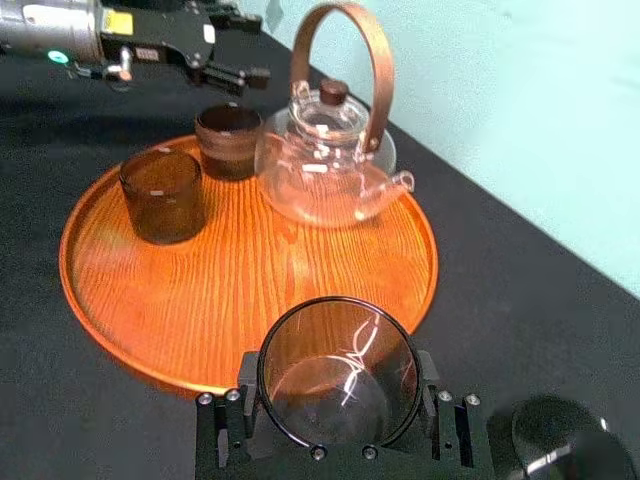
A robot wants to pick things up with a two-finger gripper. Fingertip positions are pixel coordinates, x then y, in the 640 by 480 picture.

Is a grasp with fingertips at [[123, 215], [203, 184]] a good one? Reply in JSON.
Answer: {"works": true}

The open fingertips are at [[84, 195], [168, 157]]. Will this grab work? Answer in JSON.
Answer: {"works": false, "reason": "misses"}

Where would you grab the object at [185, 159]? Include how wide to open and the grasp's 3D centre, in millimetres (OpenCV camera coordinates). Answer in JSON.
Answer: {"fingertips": [[113, 205], [215, 192]], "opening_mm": 86, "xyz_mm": [-139, -42, 349]}

